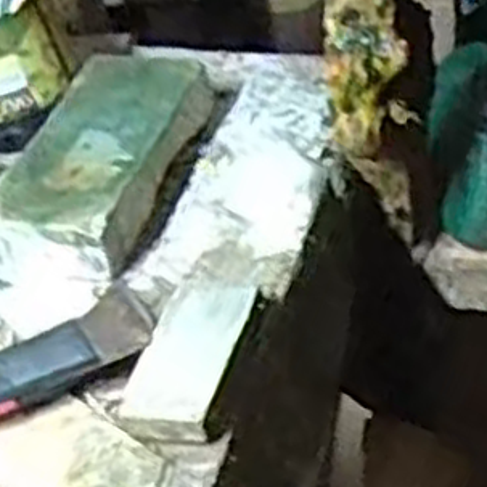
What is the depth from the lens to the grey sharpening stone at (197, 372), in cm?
60.5
